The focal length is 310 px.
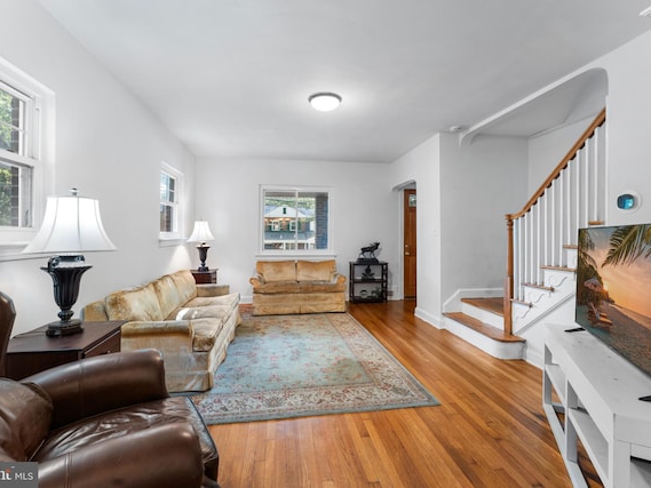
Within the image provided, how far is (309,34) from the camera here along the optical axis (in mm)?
2195

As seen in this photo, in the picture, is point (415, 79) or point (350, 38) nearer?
point (350, 38)

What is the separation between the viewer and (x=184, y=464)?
888 mm

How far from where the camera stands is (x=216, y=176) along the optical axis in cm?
566

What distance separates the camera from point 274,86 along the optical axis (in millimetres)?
2946

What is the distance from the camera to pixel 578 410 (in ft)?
5.37

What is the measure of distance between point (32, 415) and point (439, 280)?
4092 millimetres

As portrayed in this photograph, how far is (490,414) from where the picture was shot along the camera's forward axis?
2143 millimetres

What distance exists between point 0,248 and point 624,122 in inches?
160

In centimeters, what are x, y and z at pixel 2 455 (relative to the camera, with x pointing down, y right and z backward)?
(55, -84, -81)

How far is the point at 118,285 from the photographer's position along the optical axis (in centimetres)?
287

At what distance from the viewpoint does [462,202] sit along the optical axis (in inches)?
170

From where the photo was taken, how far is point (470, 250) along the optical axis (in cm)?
434

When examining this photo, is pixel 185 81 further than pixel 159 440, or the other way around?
pixel 185 81

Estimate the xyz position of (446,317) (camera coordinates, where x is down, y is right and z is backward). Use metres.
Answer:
(0.97, 1.60, -4.15)

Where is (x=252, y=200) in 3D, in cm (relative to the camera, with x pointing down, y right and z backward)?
(-80, -135, -578)

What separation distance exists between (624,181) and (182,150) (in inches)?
201

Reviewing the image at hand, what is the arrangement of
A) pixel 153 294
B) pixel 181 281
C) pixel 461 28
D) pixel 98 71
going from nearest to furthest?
pixel 461 28 < pixel 98 71 < pixel 153 294 < pixel 181 281

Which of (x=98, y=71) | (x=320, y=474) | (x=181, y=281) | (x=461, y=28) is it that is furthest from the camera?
(x=181, y=281)

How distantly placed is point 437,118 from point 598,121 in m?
1.60

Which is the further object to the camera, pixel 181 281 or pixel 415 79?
pixel 181 281

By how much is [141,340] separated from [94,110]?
72.7 inches

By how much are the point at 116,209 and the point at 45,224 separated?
1321mm
